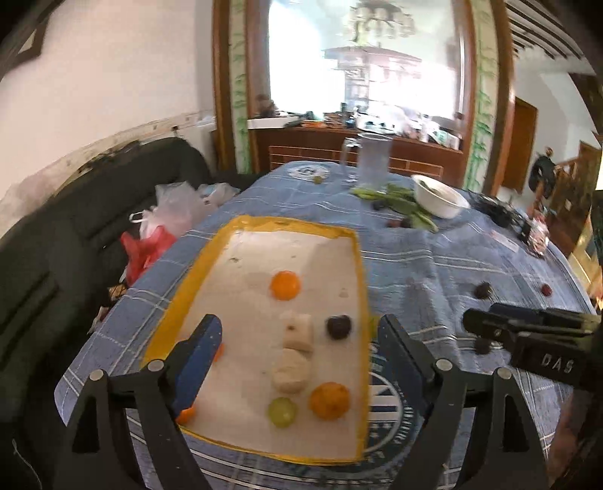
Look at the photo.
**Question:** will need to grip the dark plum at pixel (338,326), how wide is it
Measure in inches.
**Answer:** About 1.0 inches.

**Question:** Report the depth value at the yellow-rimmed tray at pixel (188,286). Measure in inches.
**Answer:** About 9.3 inches.

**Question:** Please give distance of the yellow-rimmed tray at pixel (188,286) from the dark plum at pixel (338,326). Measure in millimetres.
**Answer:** About 169 millimetres.

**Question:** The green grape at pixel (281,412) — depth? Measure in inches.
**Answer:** About 6.0 inches.

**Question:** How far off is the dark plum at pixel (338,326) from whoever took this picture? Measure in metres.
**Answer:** About 0.221 metres.

